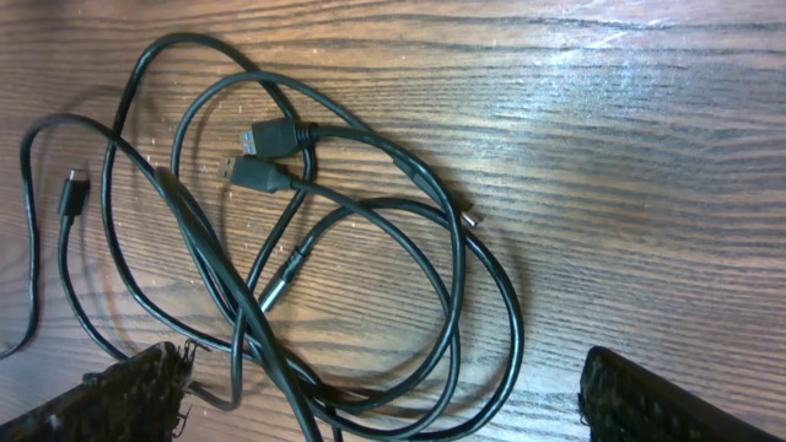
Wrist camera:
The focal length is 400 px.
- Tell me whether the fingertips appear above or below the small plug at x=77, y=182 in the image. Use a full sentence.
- In the image, the fingertips are below the small plug at x=77, y=182.
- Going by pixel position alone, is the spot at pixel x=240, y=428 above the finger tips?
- No.
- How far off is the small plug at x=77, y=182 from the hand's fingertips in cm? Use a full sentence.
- From the fingertips, the distance to the small plug at x=77, y=182 comes to 25.0 centimeters.
